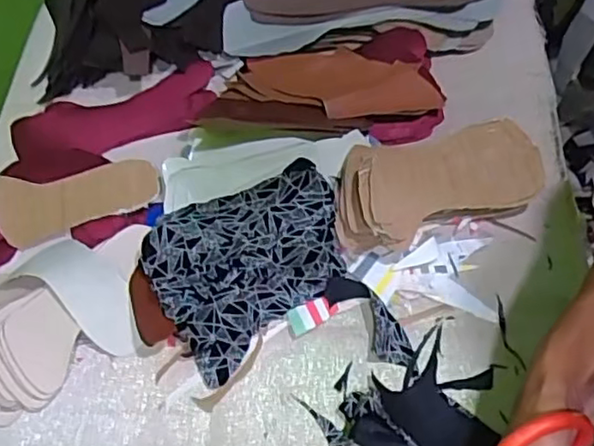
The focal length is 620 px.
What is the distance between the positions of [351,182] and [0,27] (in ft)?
2.410

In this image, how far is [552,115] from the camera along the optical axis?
0.633 meters

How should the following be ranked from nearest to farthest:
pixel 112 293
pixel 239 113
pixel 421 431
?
1. pixel 421 431
2. pixel 112 293
3. pixel 239 113

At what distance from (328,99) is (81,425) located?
0.376 metres

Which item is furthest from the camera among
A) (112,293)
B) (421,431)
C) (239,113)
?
(239,113)

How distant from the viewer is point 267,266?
53.7cm

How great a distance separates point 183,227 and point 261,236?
0.235 ft

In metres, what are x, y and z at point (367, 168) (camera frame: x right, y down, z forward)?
(0.062, -0.048, 0.549)

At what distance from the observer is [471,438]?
48.8cm

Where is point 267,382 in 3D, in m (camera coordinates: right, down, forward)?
(-0.025, 0.135, 0.524)

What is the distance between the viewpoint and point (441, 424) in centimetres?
49.6

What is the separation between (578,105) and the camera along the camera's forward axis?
1471 mm

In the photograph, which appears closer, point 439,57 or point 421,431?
point 421,431

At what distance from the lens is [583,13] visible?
0.989 metres

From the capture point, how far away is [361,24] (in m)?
0.688

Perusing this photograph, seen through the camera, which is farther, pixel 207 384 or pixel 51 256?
pixel 51 256

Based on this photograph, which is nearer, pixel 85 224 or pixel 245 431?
pixel 245 431

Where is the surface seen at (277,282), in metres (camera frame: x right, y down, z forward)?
(-0.017, 0.053, 0.551)

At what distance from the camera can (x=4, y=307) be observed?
1.801ft

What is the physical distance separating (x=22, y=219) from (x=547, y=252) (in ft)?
1.612

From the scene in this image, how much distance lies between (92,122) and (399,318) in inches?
15.04

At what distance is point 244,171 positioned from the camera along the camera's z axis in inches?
23.44

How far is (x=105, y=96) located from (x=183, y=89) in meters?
0.098
